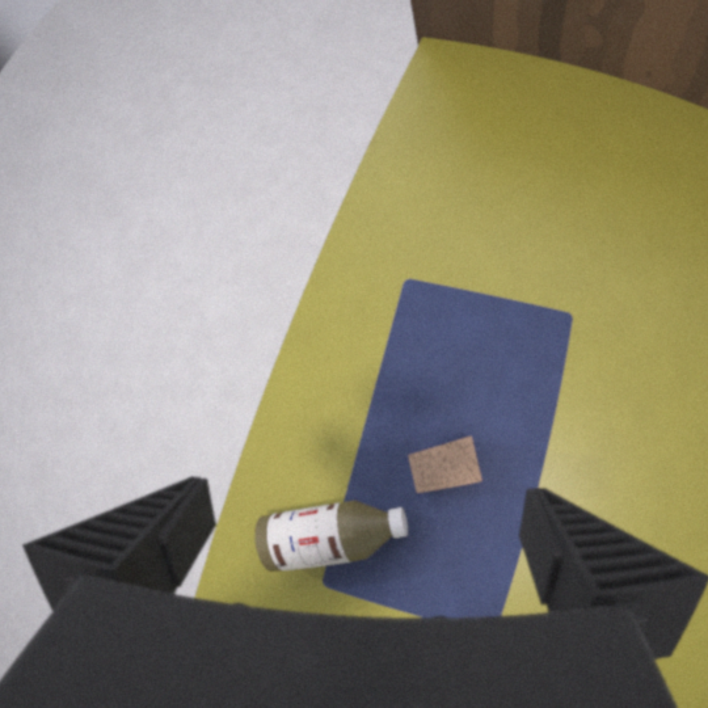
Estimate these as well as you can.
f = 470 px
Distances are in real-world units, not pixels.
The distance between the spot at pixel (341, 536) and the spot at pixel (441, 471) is 12.0 centimeters.
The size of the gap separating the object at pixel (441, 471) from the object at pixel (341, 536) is 2.9 centimeters.
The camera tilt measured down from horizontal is 71 deg.
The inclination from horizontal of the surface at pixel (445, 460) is 49 deg.
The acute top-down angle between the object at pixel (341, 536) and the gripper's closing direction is 13 deg.
